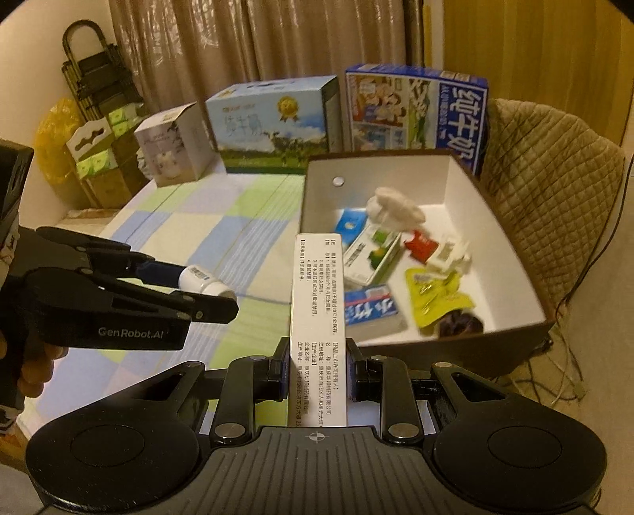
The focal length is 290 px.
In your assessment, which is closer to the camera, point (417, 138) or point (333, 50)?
point (417, 138)

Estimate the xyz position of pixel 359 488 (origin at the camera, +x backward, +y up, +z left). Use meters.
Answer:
(-0.041, -0.037, -0.008)

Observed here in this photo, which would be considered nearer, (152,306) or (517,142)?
(152,306)

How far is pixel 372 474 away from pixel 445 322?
304 millimetres

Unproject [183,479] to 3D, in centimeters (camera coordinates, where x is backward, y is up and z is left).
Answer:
(-4.0, -3.7, 2.4)

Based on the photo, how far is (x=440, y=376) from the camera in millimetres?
80

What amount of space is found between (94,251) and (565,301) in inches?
39.77

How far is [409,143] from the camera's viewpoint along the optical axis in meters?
0.532

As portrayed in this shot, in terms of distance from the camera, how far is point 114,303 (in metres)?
0.124

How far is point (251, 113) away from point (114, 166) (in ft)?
2.962

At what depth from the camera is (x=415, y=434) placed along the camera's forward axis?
0.182ft

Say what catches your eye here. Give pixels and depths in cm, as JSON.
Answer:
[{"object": "long white carton", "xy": [319, 317], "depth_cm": 12.7}, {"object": "yellow pouch", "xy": [436, 296], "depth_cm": 34.8}, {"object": "bottle", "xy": [202, 283], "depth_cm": 20.5}, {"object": "box", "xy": [515, 337], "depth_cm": 21.2}]

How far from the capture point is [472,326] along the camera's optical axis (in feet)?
0.980

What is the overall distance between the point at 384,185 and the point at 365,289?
0.701 ft

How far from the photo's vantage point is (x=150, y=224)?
1.922 ft

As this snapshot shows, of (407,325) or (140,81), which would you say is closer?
(407,325)

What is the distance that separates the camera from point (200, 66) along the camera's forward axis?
129.0 cm

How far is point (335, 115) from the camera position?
0.565m
